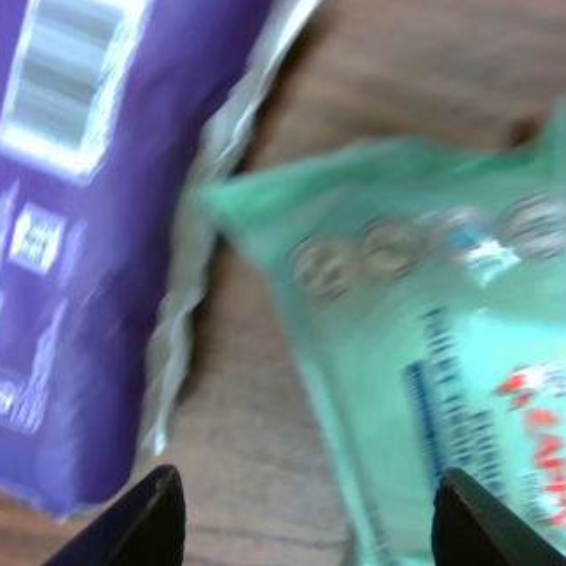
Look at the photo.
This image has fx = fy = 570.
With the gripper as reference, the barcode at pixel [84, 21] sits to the left.
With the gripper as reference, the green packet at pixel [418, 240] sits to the right.
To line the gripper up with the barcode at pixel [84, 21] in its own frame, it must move seven centimetres up.
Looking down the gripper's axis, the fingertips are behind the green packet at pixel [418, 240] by four centimetres.
